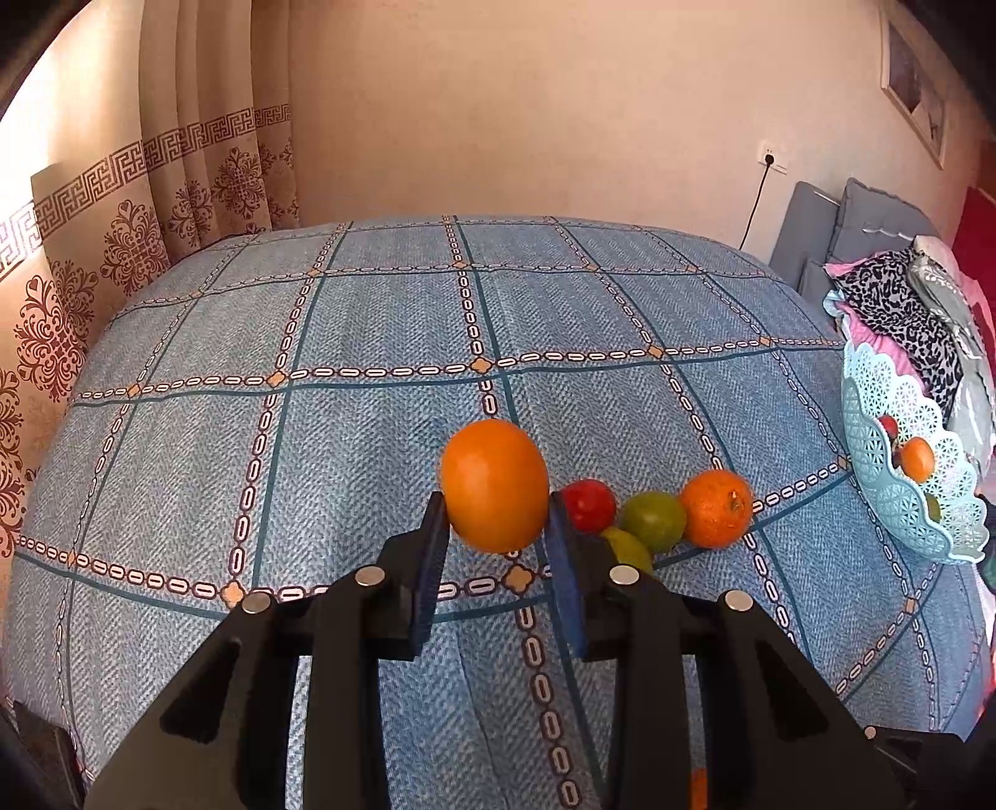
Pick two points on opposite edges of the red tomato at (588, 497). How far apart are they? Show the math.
Real size ~ 2.4 cm
Edges: (580, 479), (603, 531)
Size in the image = sqrt((603 - 580)**2 + (531 - 479)**2) = 57 px
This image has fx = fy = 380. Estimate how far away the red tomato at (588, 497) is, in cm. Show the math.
Distance = focal length * real size / size in the image = 380 * 2.4 / 57 = 16.0 cm
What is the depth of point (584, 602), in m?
0.073
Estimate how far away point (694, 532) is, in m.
0.151
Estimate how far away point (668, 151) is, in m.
0.896
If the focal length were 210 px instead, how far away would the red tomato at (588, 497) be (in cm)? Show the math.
Distance = focal length * real size / size in the image = 210 * 2.4 / 57 = 8.8 cm
